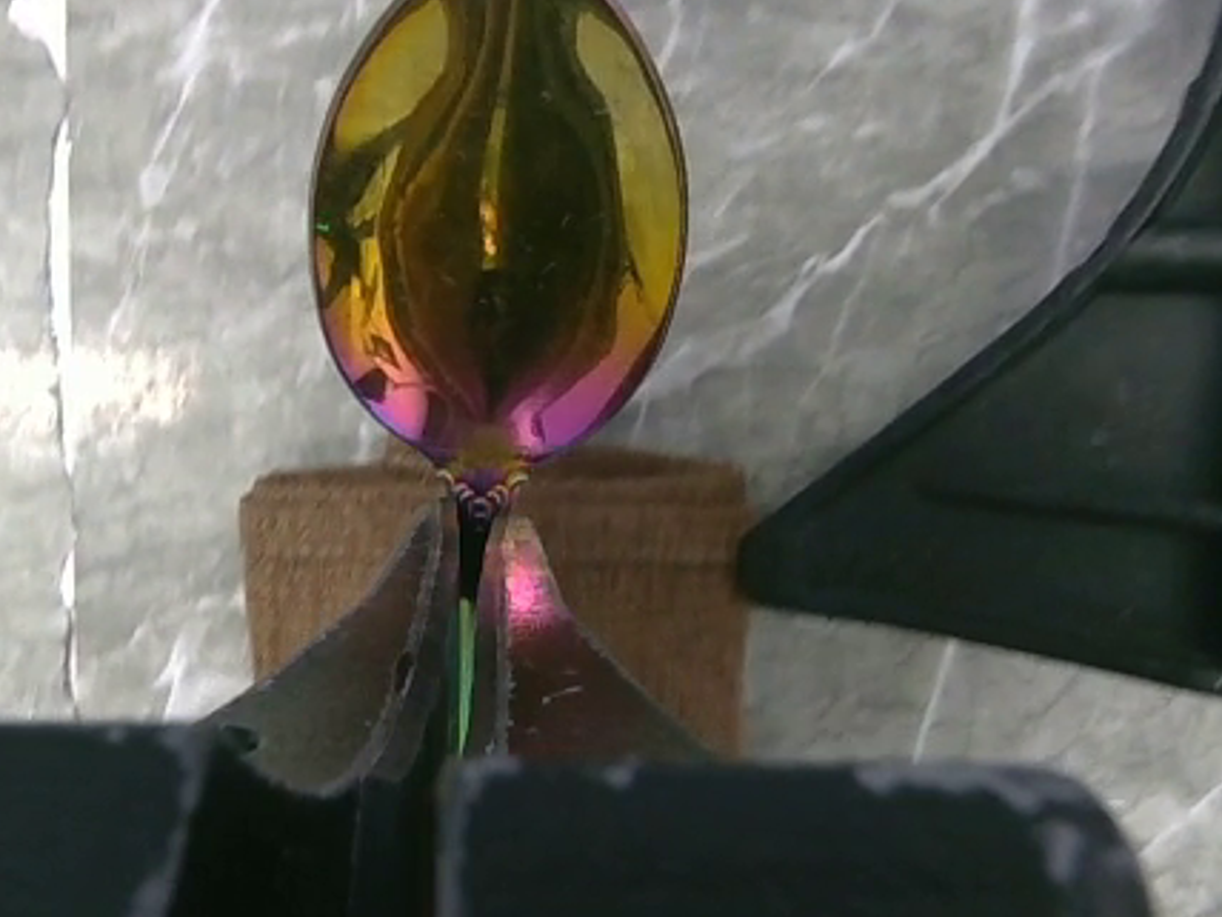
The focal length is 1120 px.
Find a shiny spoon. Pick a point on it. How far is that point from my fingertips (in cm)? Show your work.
Where the fingertips would meet: pixel (482, 540), depth ≈ 14.9 cm
Shiny spoon: pixel (503, 198), depth ≈ 12.6 cm
Ahead = object depth − fingertip depth = 12.6 − 14.9 = -2.3 cm
Right of the fingertips ≈ 0.3 cm
Down from the fingertips ≈ -4.1 cm
Distance = √(ahead² + right² + down²) = √((-2.3)² + 0.3² + (-4.1)²) = 4.7 cm
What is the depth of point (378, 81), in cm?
12.3
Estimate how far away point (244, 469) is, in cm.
20.7
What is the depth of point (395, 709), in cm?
8.2
